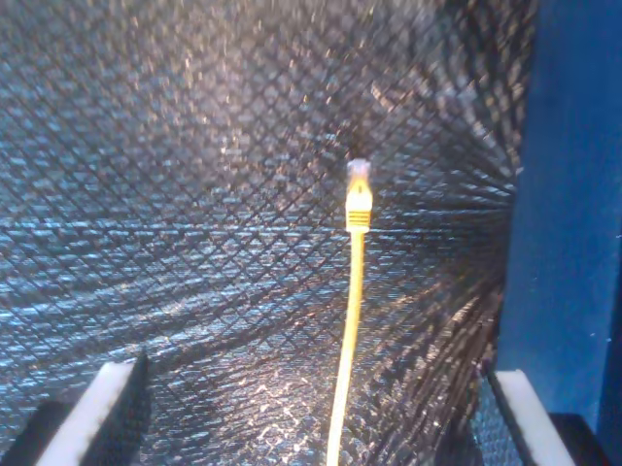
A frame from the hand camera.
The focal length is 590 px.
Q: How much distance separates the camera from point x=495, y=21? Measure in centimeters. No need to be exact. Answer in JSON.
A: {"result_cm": 31}
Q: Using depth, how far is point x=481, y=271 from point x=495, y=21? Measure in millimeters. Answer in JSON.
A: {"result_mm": 133}
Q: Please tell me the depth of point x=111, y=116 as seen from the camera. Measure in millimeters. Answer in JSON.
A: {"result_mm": 304}
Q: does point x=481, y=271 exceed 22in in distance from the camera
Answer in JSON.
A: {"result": false}
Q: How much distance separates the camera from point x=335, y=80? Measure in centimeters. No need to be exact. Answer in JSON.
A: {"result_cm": 31}
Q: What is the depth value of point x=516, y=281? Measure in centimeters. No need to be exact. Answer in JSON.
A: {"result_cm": 37}
